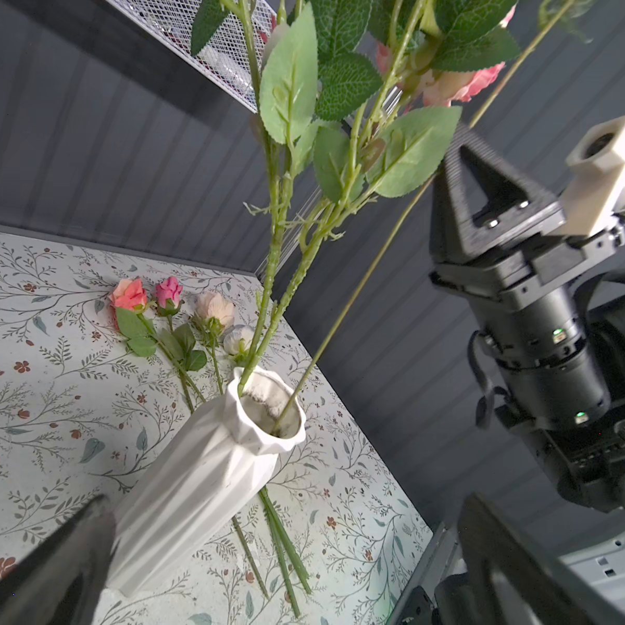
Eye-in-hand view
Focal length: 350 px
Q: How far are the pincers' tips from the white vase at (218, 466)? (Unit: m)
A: 0.171 m
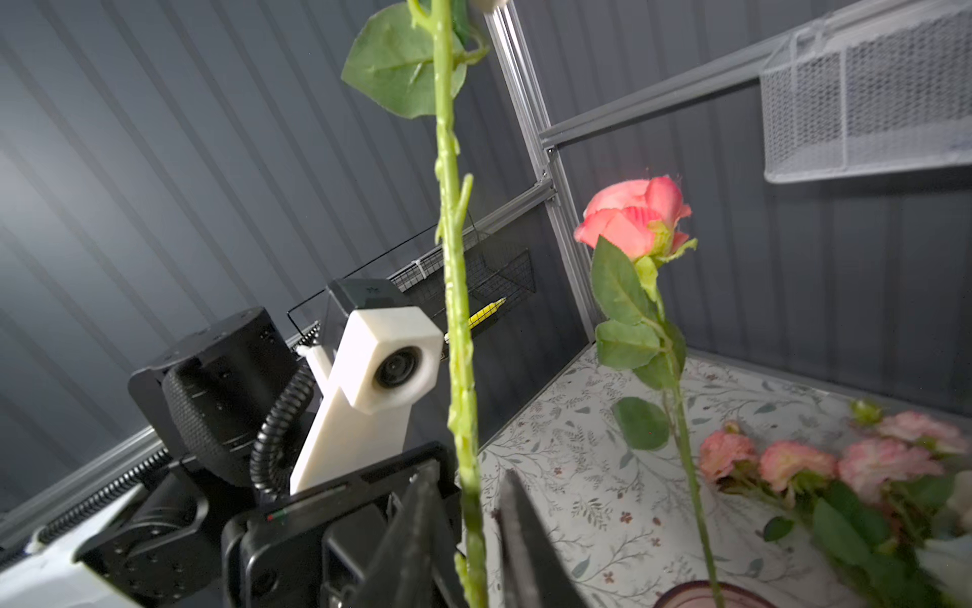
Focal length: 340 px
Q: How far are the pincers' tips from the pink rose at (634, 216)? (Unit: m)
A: 0.213 m
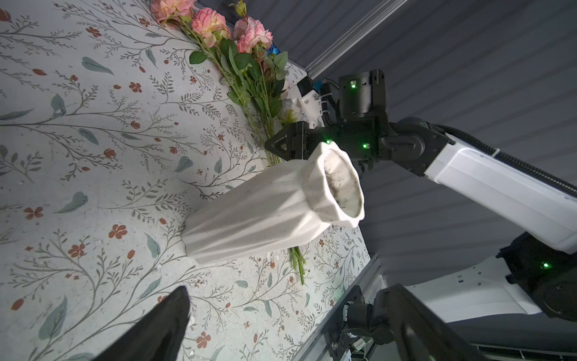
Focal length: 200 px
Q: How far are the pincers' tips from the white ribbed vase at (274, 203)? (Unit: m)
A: 0.086 m
